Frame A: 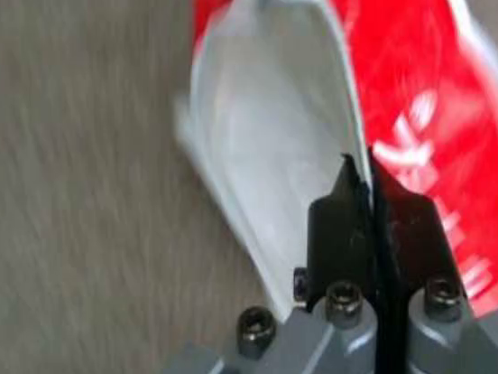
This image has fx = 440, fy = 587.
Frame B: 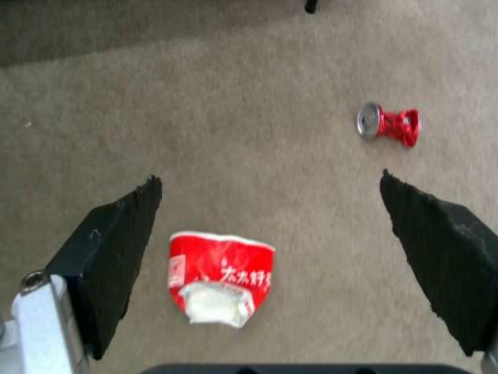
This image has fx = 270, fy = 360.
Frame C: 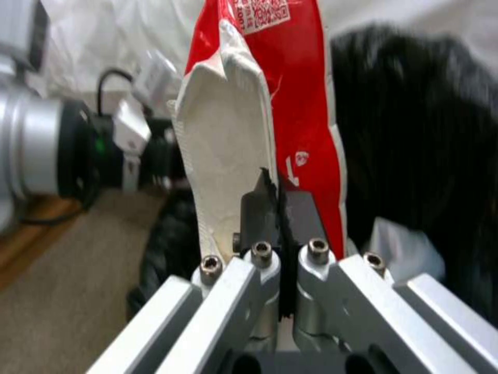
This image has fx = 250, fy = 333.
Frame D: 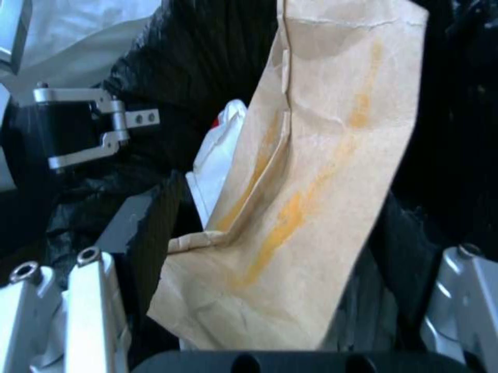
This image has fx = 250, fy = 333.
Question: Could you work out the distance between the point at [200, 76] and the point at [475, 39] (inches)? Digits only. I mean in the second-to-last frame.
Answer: 11

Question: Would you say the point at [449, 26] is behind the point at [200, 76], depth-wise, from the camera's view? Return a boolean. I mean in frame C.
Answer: true

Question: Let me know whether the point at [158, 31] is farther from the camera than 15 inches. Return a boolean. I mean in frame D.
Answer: false

